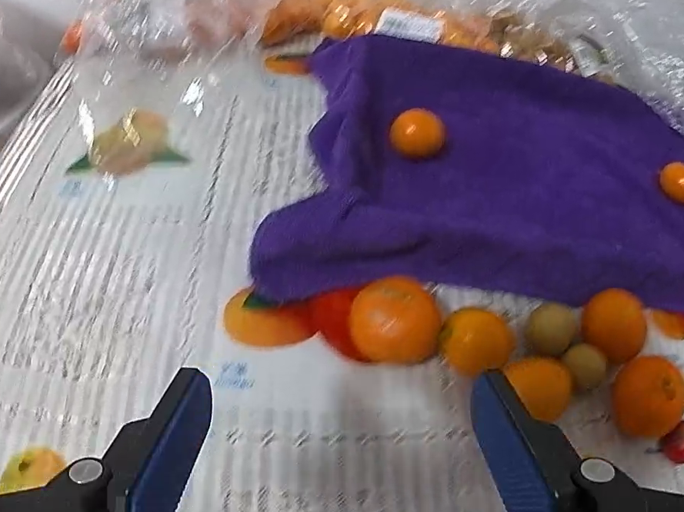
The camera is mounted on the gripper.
Prompt: Relative to the purple terry towel at [542, 198], is the camera's pointing error a rightward one?
Response: No

Prompt: To line the small orange fruit at [611, 320] up vertically with the tangerine at [393, 317] in the picture, must the small orange fruit at [611, 320] slide to the right?
Response: No

Prompt: From the camera's view, which side of the tangerine at [393, 317] should you push, right or left, to slide it toward the small orange fruit at [611, 320]?
Response: Left

